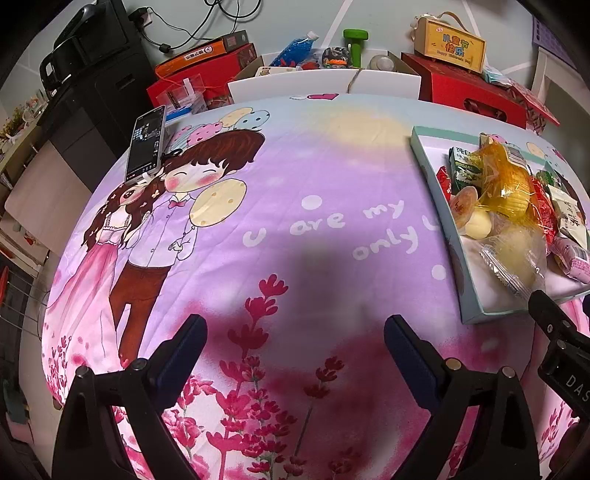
### More than 16 cm between the camera and the phone at (146, 148)? (Y/N)
Y

### Check: the tray at (431, 177) nearer than 30 cm to camera? (Y/N)
Y

### From where this photo was taken, how far away is the surface at (220, 124)? No need to be exact.
33 cm

